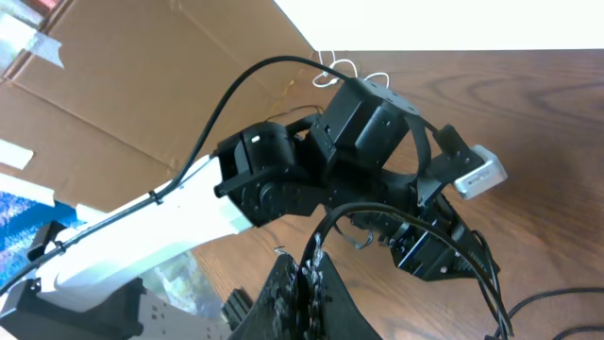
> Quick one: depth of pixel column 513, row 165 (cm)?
49.4 cm
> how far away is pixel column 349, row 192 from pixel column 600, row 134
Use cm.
43.4 cm
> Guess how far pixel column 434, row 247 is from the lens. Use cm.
27.4 cm
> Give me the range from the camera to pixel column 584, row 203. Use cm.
41.5 cm
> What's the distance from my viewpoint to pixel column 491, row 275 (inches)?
11.8 in
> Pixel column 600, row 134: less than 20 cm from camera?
no
